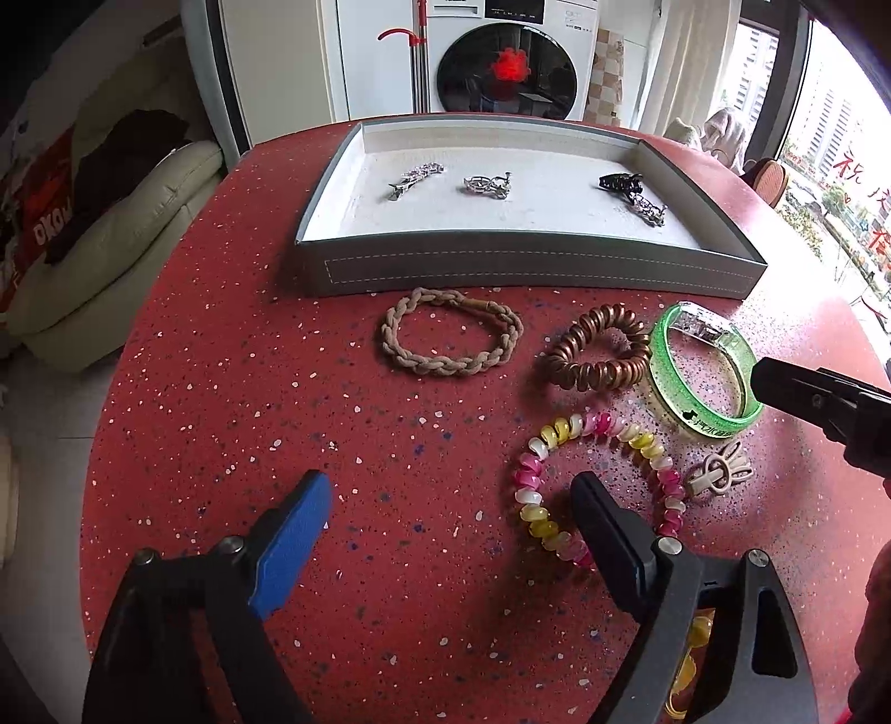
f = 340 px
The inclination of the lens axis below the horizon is 56 deg.
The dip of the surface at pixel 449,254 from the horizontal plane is 89 deg.
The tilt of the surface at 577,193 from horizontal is 1 deg.
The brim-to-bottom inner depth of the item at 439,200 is 0.032 meters.
